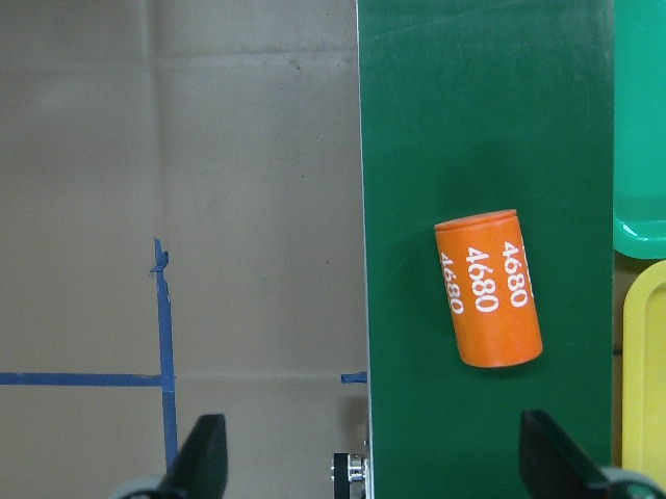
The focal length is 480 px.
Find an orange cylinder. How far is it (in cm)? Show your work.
Pixel: (482, 248)
Opposite edges: (474, 215), (503, 366)
Apparent size = sqrt((503 - 474)**2 + (366 - 215)**2) = 154 px
Actual size ~ 8.7 cm
Distance = focal length * actual size / apparent size = 480 * 8.7 / 154 = 27.1 cm
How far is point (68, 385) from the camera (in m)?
0.387
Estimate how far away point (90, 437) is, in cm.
39.0
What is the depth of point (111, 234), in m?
0.377
